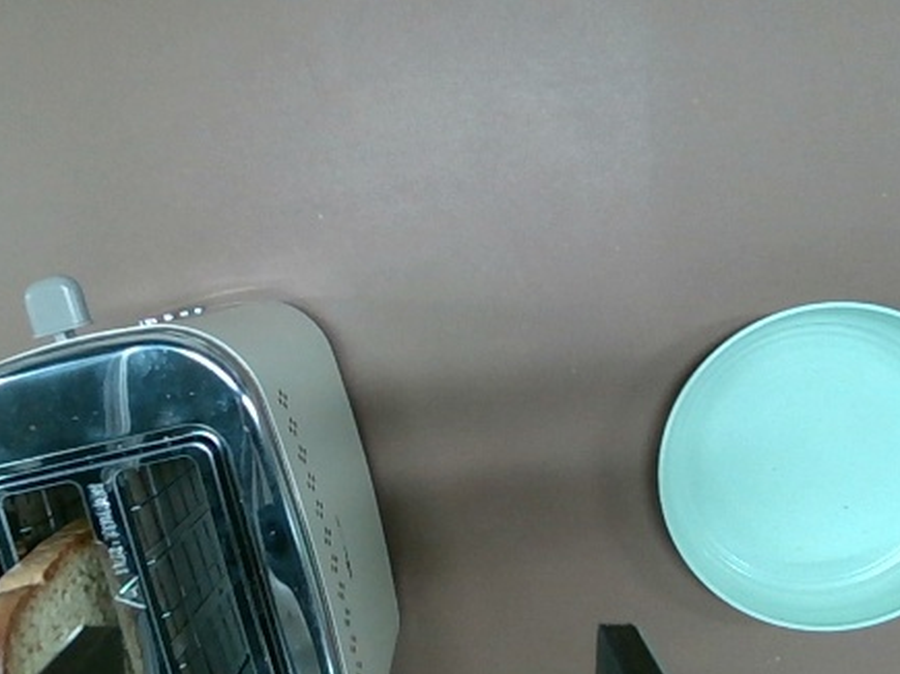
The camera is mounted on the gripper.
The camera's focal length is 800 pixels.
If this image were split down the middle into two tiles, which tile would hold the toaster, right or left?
Left

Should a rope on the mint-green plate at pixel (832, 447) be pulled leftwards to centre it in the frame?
Yes

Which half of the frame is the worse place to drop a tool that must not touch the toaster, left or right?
Left

